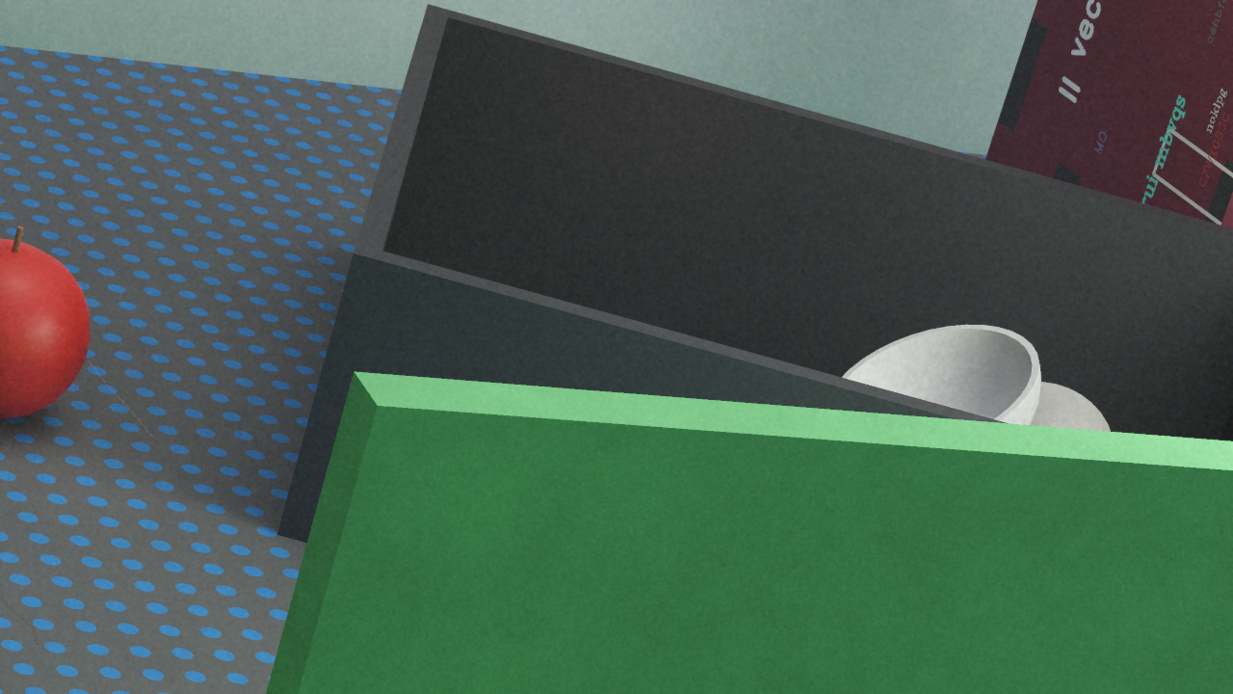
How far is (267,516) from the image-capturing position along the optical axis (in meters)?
1.70

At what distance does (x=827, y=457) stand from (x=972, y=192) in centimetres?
67.5

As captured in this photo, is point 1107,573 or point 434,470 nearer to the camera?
point 434,470

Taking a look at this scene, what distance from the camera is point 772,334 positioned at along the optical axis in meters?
1.96

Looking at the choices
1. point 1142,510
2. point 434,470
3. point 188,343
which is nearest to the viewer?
point 434,470

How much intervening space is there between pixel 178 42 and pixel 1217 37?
1.996 ft

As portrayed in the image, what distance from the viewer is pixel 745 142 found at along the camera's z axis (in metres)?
1.92

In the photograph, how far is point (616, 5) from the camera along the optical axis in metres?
2.40

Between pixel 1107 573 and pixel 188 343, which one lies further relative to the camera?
pixel 188 343

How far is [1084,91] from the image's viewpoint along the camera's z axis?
2031mm

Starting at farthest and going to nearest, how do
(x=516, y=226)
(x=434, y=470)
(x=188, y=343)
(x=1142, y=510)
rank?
(x=516, y=226)
(x=188, y=343)
(x=1142, y=510)
(x=434, y=470)

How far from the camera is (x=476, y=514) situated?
1.23 metres

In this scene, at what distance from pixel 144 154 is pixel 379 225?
350 mm

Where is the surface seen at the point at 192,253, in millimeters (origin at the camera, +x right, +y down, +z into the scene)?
(-183, -40, 1908)

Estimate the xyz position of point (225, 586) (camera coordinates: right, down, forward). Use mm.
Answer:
(-145, 89, 1635)

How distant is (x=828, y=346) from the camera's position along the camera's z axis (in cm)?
195.7

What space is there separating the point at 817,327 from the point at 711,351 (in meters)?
0.31

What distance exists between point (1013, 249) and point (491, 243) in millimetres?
229

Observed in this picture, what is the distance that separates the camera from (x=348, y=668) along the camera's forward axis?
1.24m

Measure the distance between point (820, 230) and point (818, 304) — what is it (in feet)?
0.11

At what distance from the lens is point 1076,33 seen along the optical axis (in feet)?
6.68

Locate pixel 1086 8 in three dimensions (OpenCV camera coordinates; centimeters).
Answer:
(21.6, -15.6, 203.0)
